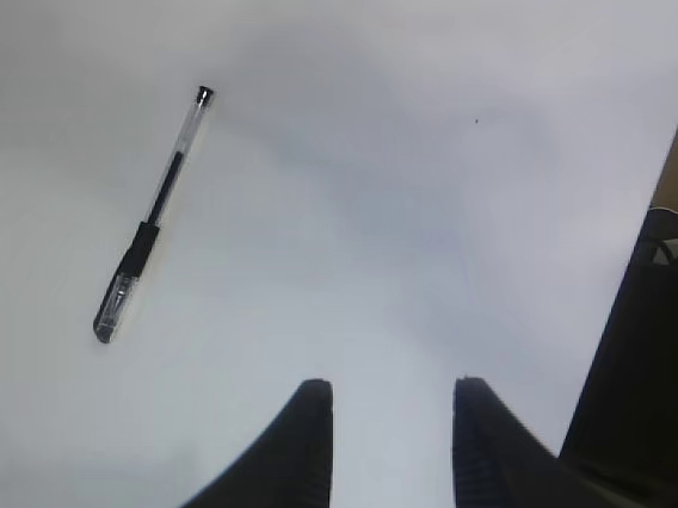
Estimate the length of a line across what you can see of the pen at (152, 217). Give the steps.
Physical span ≈ 15.0 cm
Opposite edges: (98, 339), (210, 90)
Span in pixels = √((210 - 98)² + (339 - 90)²) = 273 px
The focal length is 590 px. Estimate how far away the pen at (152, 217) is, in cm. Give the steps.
Distance = focal length · physical span / span in pixels = 590 · 15.0 / 273 = 32.4 cm
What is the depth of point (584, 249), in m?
0.314
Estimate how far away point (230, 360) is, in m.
0.318
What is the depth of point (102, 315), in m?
0.318
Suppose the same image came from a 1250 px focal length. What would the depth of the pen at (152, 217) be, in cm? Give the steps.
Distance = focal length · physical span / span in pixels = 1250 · 15.0 / 273 = 68.7 cm
